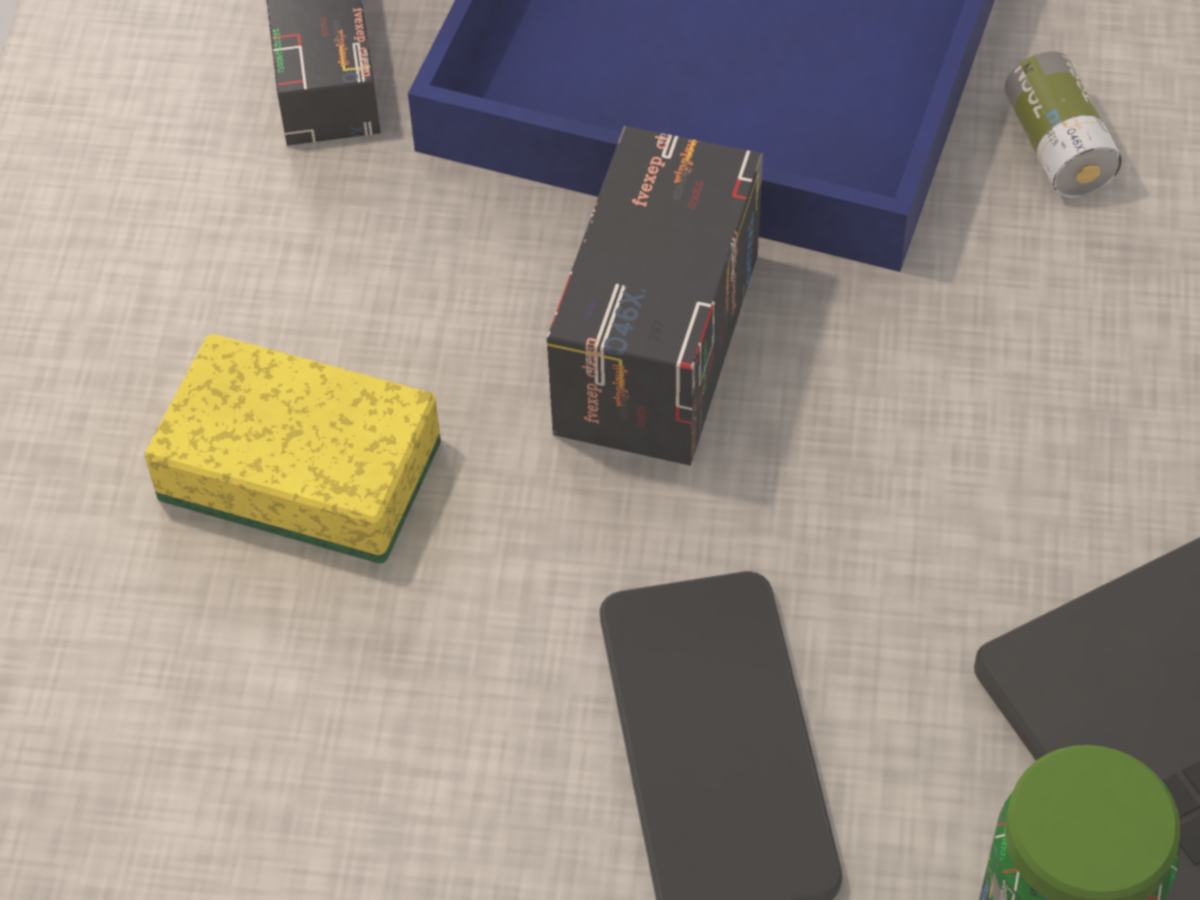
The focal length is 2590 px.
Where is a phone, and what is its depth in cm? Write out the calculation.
Position in the image: (718, 742)
Edges: (629, 764), (806, 729)
Size in the image = √((806 − 629)² + (764 − 729)²) = 180 px
Real size ≈ 7.1 cm
Distance from the camera = focal length × real size ÷ size in the image = 2590 × 7.1 ÷ 180 = 102.2 cm
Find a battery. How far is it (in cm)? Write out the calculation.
Position in the image: (1062, 124)
Edges: (1029, 57), (1096, 190)
Size in the image = √((1096 − 1029)² + (190 − 57)²) = 149 px
Real size ≈ 6.9 cm
Distance from the camera = focal length × real size ÷ size in the image = 2590 × 6.9 ÷ 149 = 119.9 cm
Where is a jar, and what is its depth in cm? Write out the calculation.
Position in the image: (1085, 831)
Edges: (997, 822), (1179, 822)
Size in the image = 1179 − 997 = 182 px
Real size ≈ 6.2 cm
Distance from the camera = focal length × real size ÷ size in the image = 2590 × 6.2 ÷ 182 = 88.2 cm
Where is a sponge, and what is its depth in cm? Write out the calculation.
Position in the image: (295, 447)
Edges: (167, 410), (422, 482)
Size in the image = √((422 − 167)² + (482 − 410)²) = 265 px
Real size ≈ 11.0 cm
Distance from the camera = focal length × real size ÷ size in the image = 2590 × 11.0 ÷ 265 = 107.5 cm
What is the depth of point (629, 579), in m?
1.07
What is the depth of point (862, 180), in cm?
118.1
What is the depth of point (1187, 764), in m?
1.00
